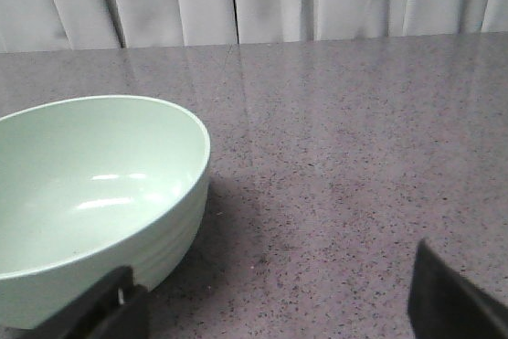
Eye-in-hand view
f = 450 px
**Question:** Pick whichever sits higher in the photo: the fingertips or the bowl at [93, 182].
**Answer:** The bowl at [93, 182].

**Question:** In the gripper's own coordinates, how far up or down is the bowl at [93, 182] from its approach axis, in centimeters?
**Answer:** 7.3 cm down.

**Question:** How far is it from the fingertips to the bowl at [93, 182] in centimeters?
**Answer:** 31.0 cm.

